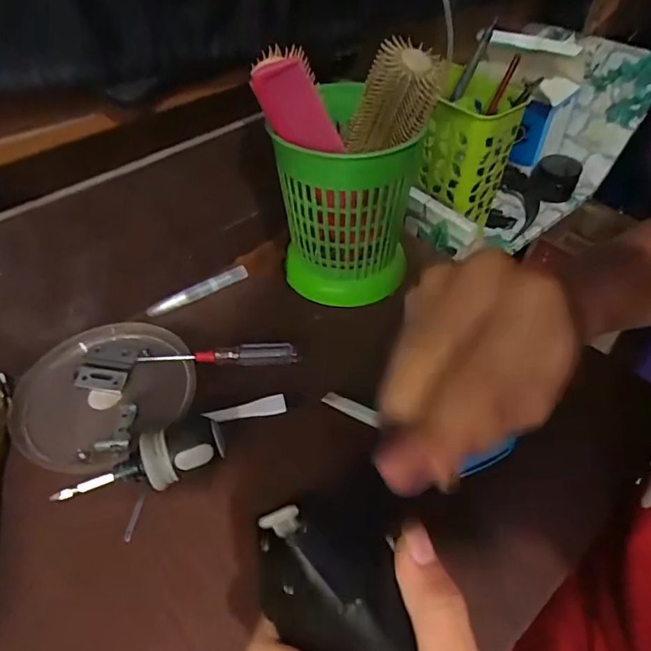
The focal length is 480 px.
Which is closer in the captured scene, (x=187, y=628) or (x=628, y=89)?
(x=187, y=628)

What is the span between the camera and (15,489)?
31.6 centimetres

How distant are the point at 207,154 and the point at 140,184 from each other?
0.195 feet

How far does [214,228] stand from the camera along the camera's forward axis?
445mm

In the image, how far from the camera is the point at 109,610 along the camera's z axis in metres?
0.275

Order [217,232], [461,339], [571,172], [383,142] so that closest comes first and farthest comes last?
[461,339] < [383,142] < [217,232] < [571,172]

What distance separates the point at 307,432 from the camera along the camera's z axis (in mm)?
350

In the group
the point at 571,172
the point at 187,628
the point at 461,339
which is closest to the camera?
the point at 461,339

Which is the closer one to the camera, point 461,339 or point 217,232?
point 461,339

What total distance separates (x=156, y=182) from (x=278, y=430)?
21.9cm

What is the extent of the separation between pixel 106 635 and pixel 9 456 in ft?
0.453

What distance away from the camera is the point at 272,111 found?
32.5 cm

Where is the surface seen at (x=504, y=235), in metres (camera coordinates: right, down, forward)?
(0.211, -0.106, 0.562)

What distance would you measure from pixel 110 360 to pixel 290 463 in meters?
0.177

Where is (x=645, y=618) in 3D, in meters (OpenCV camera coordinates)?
(0.179, 0.164, 0.268)

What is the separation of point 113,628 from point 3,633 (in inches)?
2.38

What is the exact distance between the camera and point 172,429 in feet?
1.046

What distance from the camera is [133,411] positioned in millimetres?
362

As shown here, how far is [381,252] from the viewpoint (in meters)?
0.417

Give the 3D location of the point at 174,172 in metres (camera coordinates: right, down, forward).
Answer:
(-0.122, -0.124, 0.385)

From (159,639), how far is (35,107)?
312 mm

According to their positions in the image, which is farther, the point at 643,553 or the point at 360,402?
the point at 360,402

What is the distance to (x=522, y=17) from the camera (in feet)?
2.049
